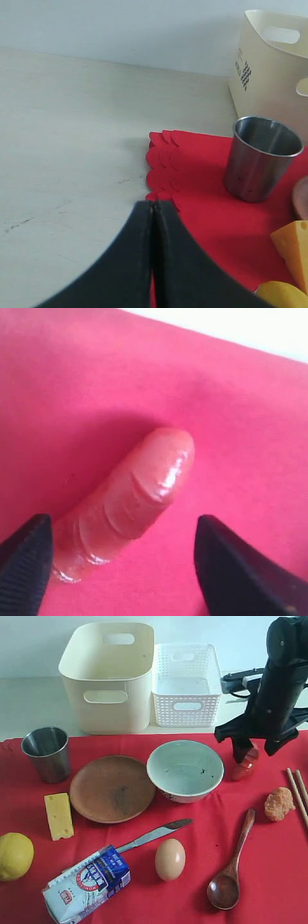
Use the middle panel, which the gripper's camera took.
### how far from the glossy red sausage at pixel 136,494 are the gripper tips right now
1.7 centimetres

